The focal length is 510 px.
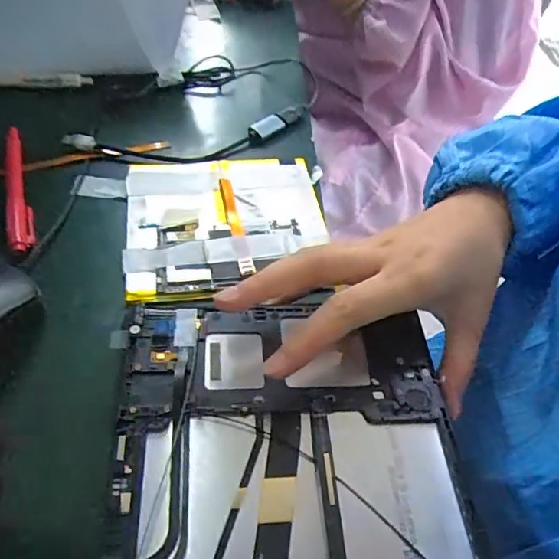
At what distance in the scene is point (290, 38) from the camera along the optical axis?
643mm

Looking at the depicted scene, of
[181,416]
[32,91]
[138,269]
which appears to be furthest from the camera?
[32,91]

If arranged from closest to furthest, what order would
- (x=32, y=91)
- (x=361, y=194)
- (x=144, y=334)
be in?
(x=144, y=334), (x=32, y=91), (x=361, y=194)

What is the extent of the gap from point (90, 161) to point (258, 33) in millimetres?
305

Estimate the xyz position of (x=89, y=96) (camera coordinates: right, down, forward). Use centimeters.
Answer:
(-15.7, -15.1, 42.3)

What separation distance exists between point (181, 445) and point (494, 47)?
0.542m

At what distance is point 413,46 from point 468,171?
34.9 centimetres

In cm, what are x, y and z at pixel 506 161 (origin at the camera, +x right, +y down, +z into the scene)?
(12.2, -6.3, 27.5)

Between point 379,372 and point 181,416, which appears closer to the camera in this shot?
point 181,416

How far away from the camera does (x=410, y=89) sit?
0.574 m

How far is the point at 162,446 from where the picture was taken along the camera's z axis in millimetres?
217

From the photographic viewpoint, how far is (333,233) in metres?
0.806

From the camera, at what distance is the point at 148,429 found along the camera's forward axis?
0.728 ft

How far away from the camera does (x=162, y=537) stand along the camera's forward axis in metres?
0.196

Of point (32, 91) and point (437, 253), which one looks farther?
point (32, 91)

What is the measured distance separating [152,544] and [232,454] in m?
0.046

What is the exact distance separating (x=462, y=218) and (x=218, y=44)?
39.9 cm

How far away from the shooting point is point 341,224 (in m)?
0.790

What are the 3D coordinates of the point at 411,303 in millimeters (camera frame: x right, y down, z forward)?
(61, 11, 236)

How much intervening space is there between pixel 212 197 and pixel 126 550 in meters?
0.227

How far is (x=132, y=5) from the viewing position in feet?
1.411

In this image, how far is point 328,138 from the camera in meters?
0.729
